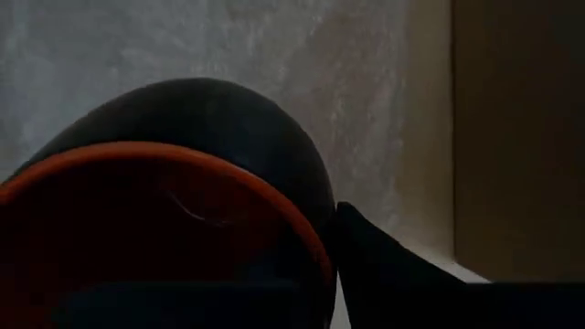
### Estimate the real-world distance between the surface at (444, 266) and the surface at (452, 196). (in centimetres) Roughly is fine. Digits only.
6

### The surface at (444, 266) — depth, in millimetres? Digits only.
242

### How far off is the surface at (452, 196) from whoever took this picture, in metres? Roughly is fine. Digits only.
0.24

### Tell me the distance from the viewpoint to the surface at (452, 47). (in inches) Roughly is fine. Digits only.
9

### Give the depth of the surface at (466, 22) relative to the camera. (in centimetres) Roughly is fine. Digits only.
21

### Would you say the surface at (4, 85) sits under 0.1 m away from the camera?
no

